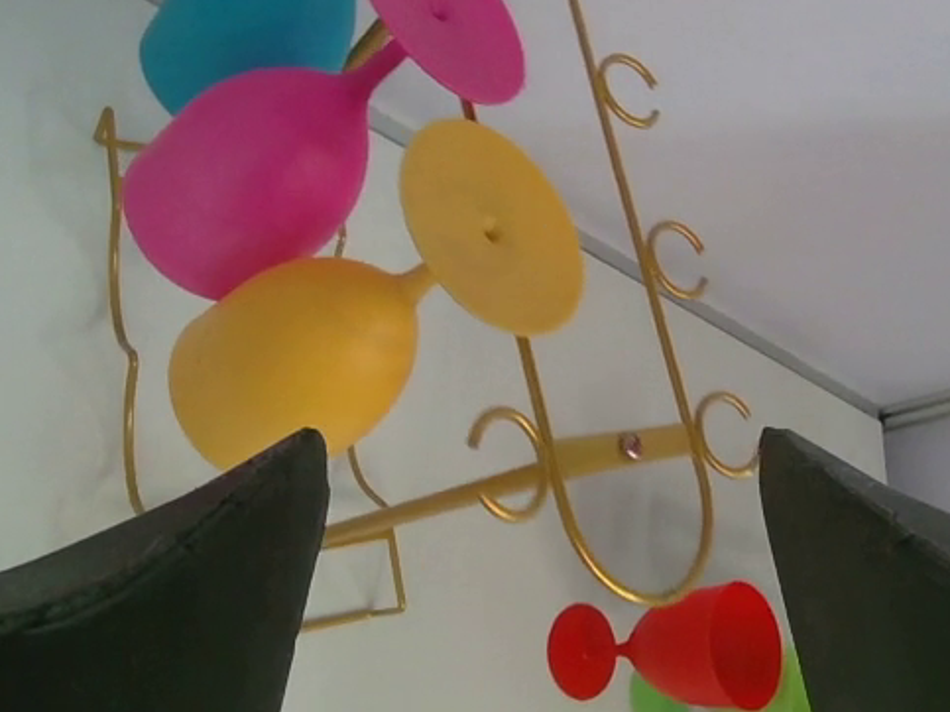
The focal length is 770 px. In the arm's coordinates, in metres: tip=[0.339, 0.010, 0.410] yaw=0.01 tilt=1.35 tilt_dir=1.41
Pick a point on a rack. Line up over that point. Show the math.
Rack: at (561, 459)
Spot straight below the gripper: (122, 607)
Error right in the image ≈ 0.059 m
Error up in the image ≈ 0.022 m
Image right, in the arm's axes = (cos(yaw), sin(yaw)) = (cos(0.01), sin(0.01)) = (1.000, 0.010)
Image up, in the arm's axes = (-sin(yaw), cos(yaw)) = (-0.010, 1.000)
Move = error right * image right + error up * image up = 0.059 * (1.000, 0.010) + 0.022 * (-0.010, 1.000) = (0.059, 0.023) m
New position = tip + move = (0.339, 0.010) + (0.059, 0.023) = (0.398, 0.033) m
Length of the move = sqrt(0.059^2 + 0.023^2) = 0.063 m
Lined up before moving (within 0.02 m)? 0.063 >= 0.02, so no
